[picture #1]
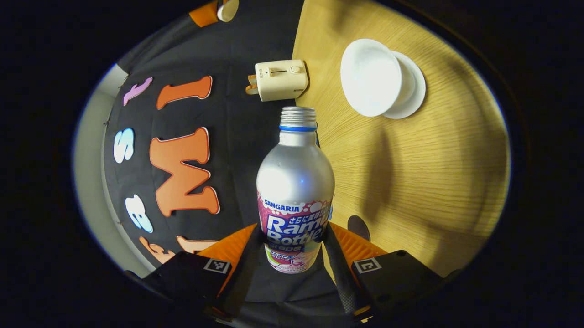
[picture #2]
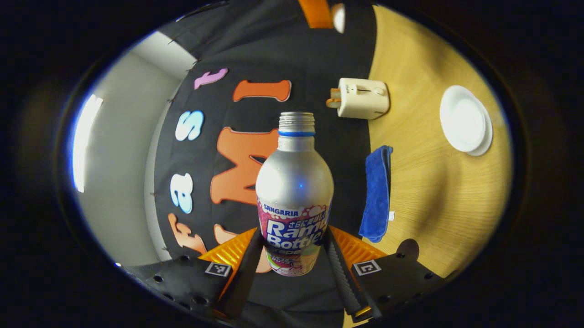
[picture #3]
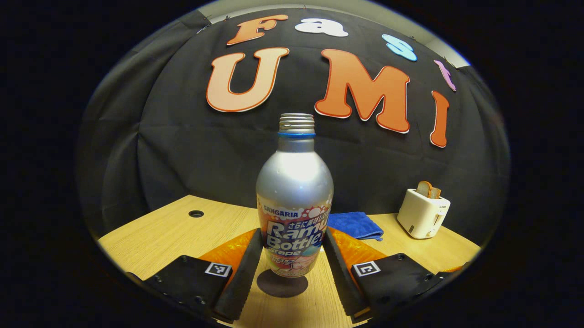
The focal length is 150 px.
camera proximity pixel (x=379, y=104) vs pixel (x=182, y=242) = Pixel (x=182, y=242).
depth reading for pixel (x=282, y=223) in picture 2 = 96 millimeters.
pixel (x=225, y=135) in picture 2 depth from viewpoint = 619 millimeters.
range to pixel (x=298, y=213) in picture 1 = 92 millimeters.
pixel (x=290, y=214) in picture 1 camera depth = 93 millimeters.
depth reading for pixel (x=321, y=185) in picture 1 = 93 millimeters.
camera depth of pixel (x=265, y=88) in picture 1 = 365 millimeters.
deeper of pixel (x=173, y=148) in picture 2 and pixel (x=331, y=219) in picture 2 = Pixel (x=173, y=148) in picture 2.
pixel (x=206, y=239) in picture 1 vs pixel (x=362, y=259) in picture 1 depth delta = 386 millimeters.
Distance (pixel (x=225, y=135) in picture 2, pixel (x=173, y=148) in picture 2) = 405 millimeters.
